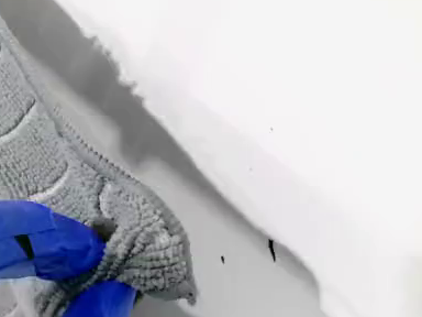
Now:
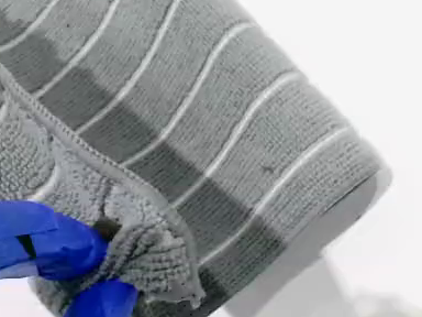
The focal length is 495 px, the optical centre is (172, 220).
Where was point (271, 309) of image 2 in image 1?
out of view
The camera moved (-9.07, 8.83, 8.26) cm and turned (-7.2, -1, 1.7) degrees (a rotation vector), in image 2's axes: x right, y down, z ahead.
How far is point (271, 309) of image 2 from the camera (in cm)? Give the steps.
Same point in image 1: out of view, so can't triangulate
Estimated depth ~ 20.6 cm
